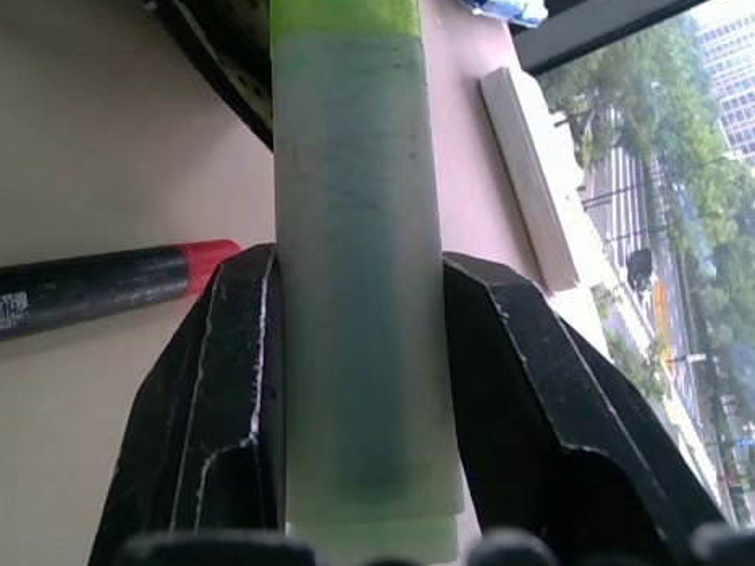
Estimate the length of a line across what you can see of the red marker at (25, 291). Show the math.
Real size ≈ 1.6 cm
Edge pixels: (19, 265), (35, 334)
Size in the image = √((35 - 19)² + (334 - 265)²) = 71 px
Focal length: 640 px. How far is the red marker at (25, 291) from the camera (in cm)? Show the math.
Distance from the camera = focal length × real size / size in the image = 640 × 1.6 / 71 = 14.4 cm
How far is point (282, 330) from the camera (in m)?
0.083
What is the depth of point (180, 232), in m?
0.191
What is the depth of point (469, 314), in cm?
8.0
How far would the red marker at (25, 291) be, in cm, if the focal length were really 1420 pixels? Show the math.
Distance from the camera = focal length × real size / size in the image = 1420 × 1.6 / 71 = 32.0 cm
